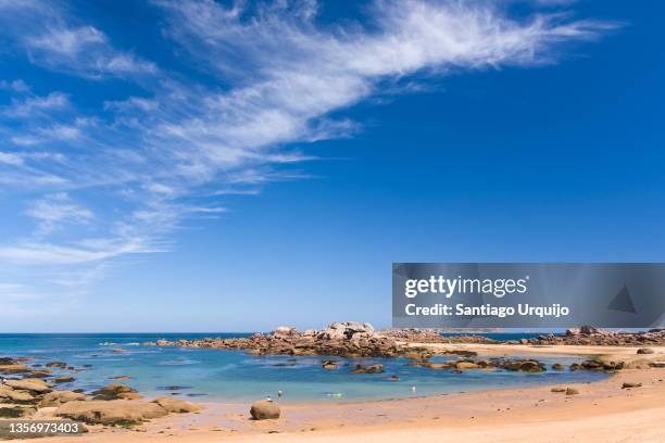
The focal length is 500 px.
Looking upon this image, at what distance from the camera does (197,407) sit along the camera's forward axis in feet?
90.8

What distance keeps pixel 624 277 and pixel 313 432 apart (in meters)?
49.5

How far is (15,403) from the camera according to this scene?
2834cm

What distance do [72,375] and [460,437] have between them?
44254 mm

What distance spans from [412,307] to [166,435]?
35.7 m

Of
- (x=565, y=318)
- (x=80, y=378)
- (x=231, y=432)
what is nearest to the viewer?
(x=231, y=432)

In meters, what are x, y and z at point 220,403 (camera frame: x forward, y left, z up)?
(30.56, 6.87, -11.11)

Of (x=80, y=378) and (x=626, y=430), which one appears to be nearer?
(x=626, y=430)

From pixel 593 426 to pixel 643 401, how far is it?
980 centimetres

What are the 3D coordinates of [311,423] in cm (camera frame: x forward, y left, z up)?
(2320, 98, -939)

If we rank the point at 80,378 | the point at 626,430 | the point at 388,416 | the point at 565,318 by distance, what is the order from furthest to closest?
the point at 565,318 → the point at 80,378 → the point at 388,416 → the point at 626,430

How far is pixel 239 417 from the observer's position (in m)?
25.3

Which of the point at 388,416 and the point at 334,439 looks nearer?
the point at 334,439

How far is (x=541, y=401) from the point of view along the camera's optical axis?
28828mm

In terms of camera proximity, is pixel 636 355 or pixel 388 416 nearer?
pixel 388 416

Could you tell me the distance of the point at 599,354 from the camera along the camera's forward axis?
73688 millimetres

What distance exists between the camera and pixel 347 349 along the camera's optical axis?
7894 cm

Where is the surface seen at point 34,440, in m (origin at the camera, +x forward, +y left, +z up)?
(18.42, 10.98, -8.06)

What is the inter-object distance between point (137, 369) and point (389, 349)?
3665 centimetres

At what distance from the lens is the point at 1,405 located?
2666 centimetres

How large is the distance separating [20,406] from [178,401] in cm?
797

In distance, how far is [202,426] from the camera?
22.7 meters

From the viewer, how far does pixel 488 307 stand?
50.9 m
